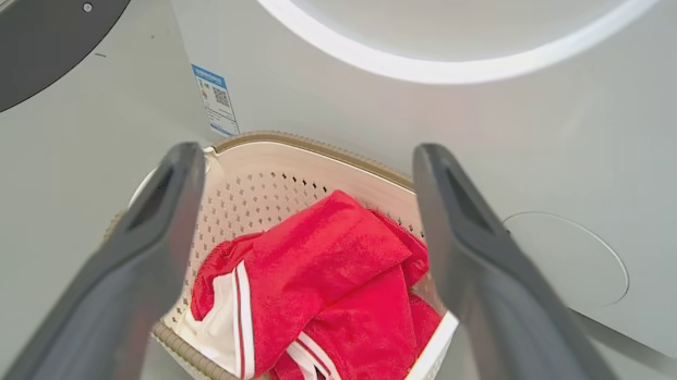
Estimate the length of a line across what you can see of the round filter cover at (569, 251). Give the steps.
Actual size ≈ 10.4 cm
Edges: (537, 211), (613, 305)
Apparent size = sqrt((613 - 537)^2 + (305 - 211)^2) = 121 px
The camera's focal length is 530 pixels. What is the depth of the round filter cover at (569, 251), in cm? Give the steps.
Distance from the camera = focal length * actual size / apparent size = 530 * 10.4 / 121 = 45.6 cm
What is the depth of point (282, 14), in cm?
51.4
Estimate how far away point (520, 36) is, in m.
0.39
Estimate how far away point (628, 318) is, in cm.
43.9
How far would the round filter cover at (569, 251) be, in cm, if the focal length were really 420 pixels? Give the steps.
Distance from the camera = focal length * actual size / apparent size = 420 * 10.4 / 121 = 36.1 cm
